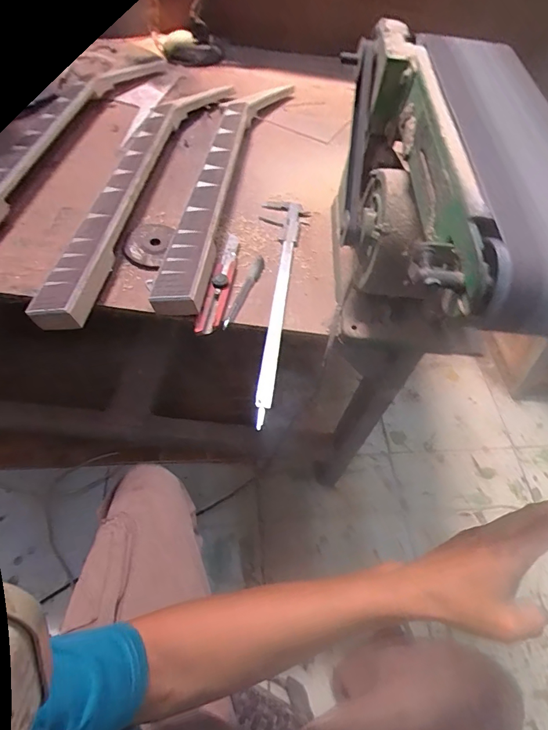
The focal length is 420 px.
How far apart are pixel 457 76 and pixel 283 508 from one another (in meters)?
1.005

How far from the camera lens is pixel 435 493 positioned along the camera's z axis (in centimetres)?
117.5

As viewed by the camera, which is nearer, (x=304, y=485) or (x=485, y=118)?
(x=485, y=118)

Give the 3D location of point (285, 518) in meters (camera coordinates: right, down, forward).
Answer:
(0.030, 0.414, 1.135)

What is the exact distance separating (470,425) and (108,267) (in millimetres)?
1192

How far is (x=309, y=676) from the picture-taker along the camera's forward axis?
915 millimetres

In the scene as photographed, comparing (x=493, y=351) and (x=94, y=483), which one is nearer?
(x=94, y=483)

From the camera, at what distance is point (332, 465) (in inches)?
41.65

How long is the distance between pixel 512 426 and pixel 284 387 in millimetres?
739

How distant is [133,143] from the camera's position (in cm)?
75.6

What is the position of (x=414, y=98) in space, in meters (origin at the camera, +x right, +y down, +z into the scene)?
(0.142, -0.270, 0.428)

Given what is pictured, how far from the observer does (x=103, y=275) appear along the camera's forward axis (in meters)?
0.546

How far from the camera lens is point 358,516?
44.72 inches

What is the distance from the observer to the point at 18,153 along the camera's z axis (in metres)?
0.653

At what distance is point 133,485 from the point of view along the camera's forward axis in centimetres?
63.3

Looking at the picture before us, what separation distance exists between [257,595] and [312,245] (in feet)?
1.612

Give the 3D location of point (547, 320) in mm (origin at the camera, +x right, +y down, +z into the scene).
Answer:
(183, -30, 282)

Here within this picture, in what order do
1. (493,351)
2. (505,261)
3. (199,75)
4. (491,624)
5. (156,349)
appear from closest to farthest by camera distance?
1. (505,261)
2. (491,624)
3. (199,75)
4. (156,349)
5. (493,351)

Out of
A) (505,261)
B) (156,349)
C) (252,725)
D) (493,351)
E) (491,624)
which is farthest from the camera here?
(493,351)

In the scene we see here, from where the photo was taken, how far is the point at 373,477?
3.966 ft

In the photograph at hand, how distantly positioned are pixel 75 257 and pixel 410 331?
447 mm

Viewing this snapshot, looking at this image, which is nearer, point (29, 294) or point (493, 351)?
point (29, 294)

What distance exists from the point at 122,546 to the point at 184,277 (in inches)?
14.28
